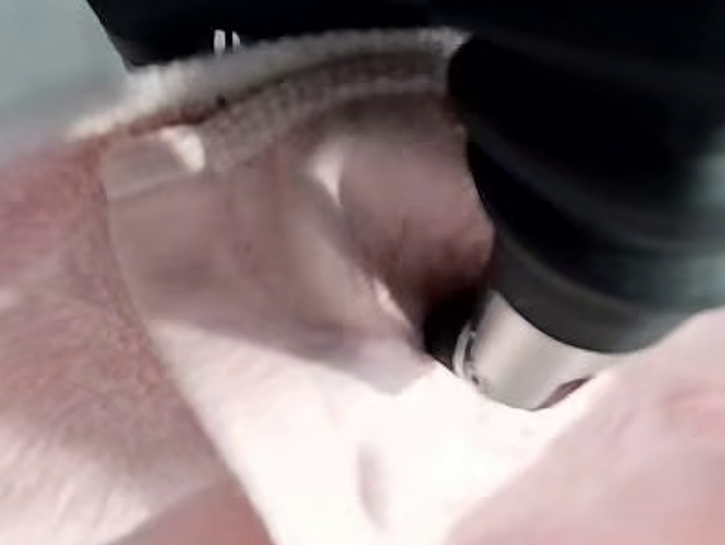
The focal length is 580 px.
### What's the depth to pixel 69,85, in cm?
17.6

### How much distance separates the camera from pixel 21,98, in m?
0.180

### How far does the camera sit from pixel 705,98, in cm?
4.9

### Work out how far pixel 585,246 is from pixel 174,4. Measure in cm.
6.3

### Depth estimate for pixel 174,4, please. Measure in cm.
8.0

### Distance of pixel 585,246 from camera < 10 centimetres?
Yep

